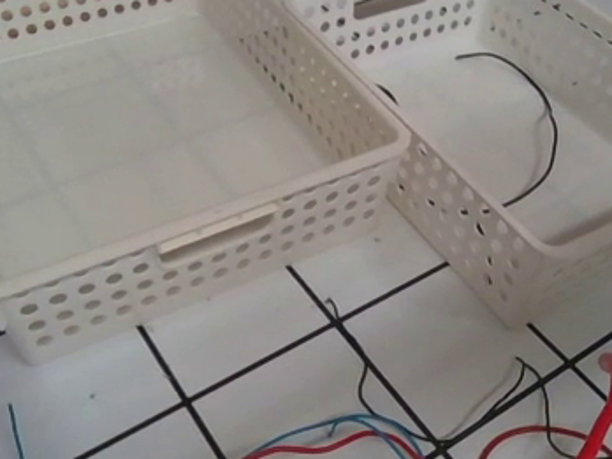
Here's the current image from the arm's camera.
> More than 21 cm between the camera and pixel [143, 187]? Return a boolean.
true
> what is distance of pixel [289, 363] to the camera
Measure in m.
Around 0.398 m.
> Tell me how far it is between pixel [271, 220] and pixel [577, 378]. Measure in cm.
About 20.0 cm, straight-line.
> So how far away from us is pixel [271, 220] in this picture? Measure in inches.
Maybe 15.8 in.
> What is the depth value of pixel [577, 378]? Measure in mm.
391 mm from the camera.
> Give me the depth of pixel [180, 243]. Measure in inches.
Approximately 14.3 in.
